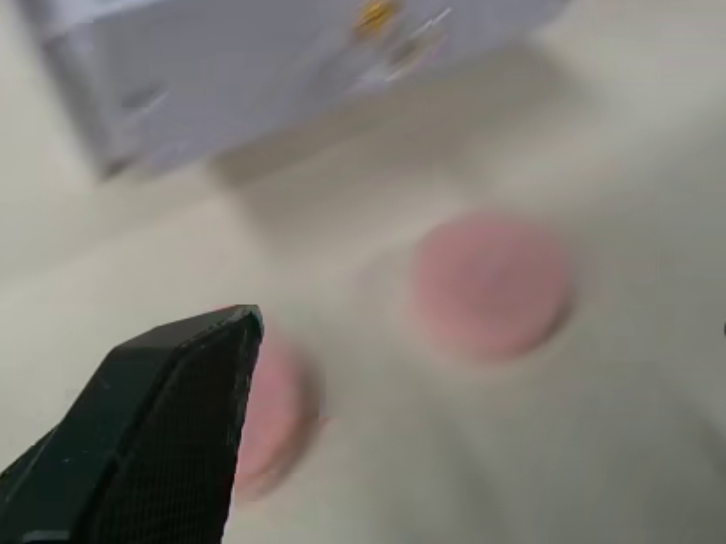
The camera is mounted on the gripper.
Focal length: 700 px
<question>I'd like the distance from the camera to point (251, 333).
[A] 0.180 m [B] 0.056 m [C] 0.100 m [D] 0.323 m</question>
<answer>[C] 0.100 m</answer>
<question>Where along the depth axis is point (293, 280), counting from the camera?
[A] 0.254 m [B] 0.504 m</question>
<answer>[A] 0.254 m</answer>
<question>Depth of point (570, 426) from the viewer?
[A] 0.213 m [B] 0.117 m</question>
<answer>[A] 0.213 m</answer>
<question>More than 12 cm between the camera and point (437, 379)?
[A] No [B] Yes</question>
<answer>[B] Yes</answer>
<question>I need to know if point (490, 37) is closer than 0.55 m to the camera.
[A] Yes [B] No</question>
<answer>[A] Yes</answer>
